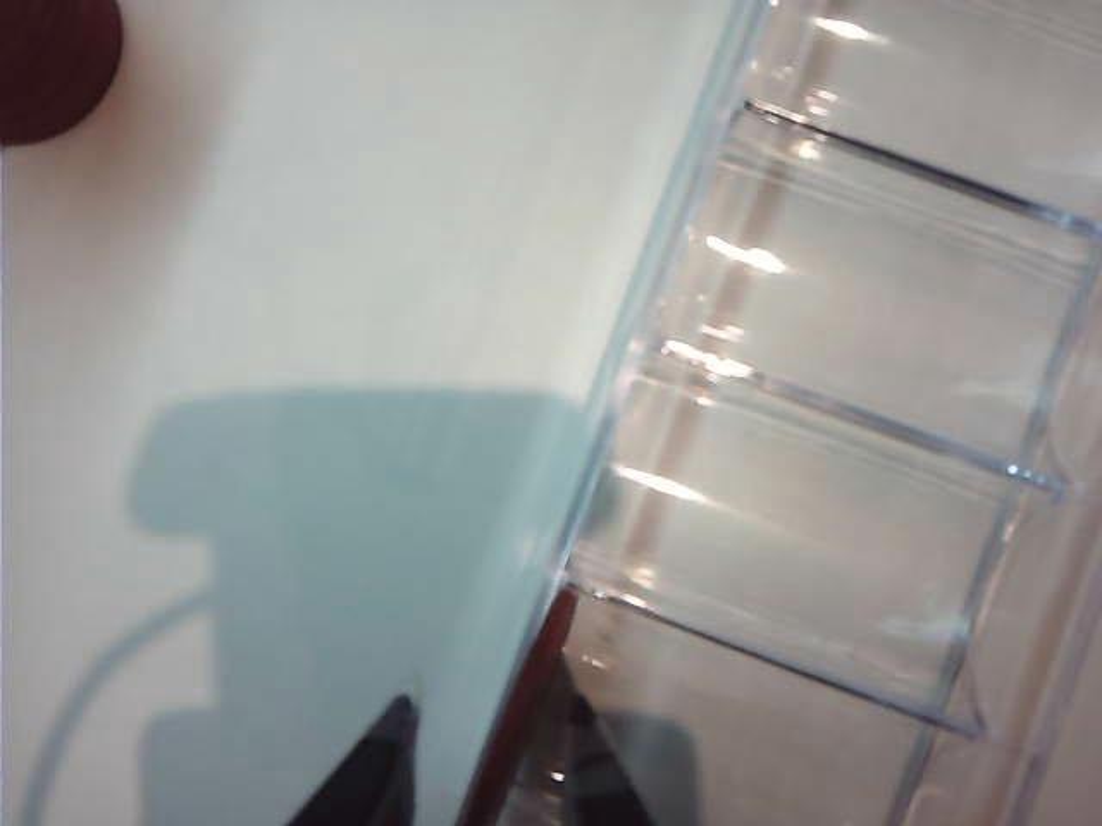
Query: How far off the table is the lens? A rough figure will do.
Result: ~5 inches.
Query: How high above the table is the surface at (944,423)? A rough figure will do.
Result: ~0 inches.
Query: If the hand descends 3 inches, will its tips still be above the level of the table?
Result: No.
